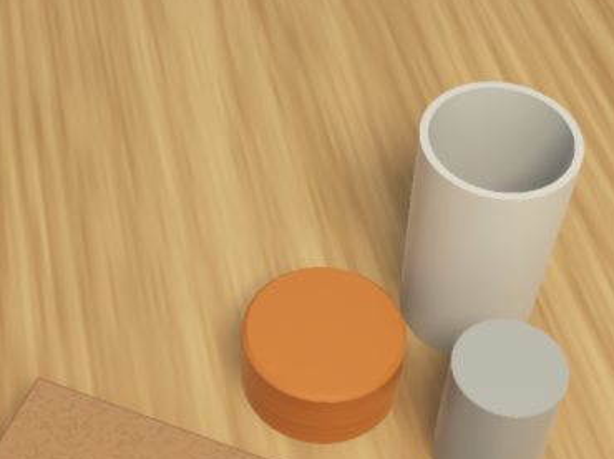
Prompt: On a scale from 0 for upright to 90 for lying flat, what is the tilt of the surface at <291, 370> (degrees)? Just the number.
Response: 90

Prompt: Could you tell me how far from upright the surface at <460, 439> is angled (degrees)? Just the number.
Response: 0

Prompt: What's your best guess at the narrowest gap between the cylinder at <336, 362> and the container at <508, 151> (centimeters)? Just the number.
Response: 0.8

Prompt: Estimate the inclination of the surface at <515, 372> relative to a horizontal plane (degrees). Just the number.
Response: 0

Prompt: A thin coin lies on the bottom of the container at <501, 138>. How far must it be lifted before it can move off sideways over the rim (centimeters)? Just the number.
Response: 6.3

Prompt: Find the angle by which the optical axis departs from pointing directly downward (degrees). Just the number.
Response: 40

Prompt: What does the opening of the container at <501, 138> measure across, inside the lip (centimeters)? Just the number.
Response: 3.5

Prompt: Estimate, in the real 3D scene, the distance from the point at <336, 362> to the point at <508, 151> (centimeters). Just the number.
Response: 7.1

